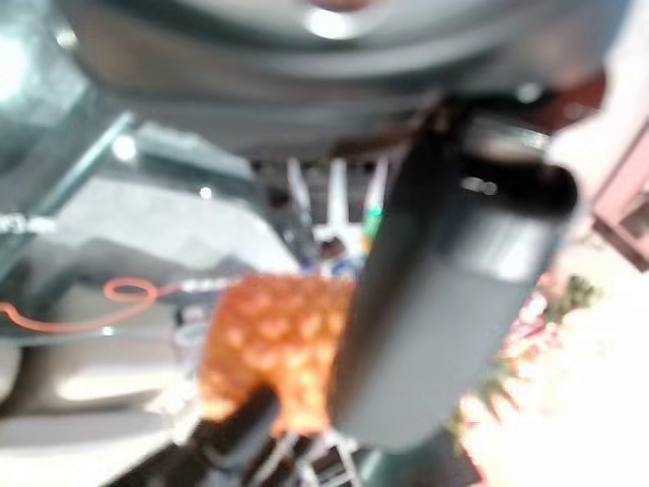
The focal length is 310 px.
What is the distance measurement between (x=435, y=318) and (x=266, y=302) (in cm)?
8.6

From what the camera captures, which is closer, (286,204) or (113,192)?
(286,204)

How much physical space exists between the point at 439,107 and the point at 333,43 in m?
0.02

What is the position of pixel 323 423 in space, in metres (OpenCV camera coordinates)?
(-0.006, 0.063, 0.115)

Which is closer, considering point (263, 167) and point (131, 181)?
point (263, 167)

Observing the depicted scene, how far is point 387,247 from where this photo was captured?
2.44 inches

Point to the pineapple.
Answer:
(268, 344)

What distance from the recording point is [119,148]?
306 millimetres

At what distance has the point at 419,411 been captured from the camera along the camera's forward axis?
82mm

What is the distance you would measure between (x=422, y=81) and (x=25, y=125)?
1.178ft

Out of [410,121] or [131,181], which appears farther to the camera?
[131,181]

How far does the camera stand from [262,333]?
123 millimetres

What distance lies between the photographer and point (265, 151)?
7.8 centimetres

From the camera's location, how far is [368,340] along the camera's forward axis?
0.07 m

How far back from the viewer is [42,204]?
12.20 inches

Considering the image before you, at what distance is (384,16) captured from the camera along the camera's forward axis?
4.1 cm

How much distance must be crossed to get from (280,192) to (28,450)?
875 millimetres

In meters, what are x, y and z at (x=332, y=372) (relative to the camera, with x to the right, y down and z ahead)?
(-0.002, 0.035, 0.092)
